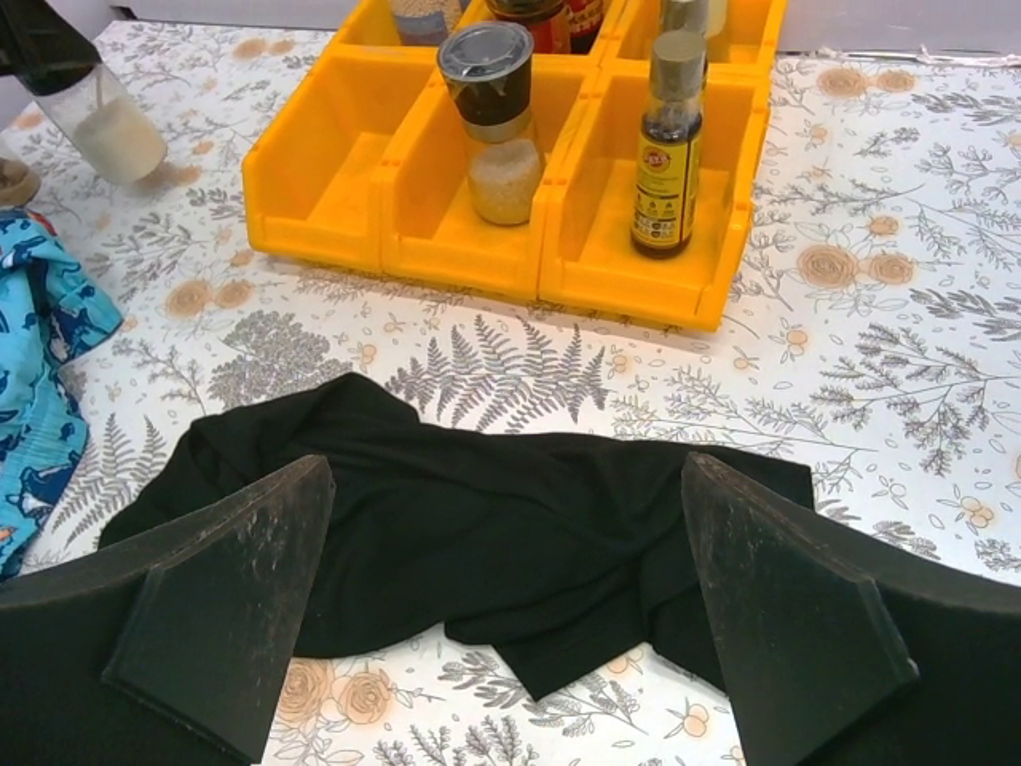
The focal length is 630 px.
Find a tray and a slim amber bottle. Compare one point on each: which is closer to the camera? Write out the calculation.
Tray: at (353, 176), depth: about 55.6 cm
Slim amber bottle: at (672, 123), depth: about 36.4 cm
Comparison: 36.4 < 55.6
Closer to the camera: slim amber bottle
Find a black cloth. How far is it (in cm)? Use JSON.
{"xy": [540, 543], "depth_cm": 34.8}
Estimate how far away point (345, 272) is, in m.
0.504
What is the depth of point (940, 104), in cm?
49.5
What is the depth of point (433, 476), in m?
0.378
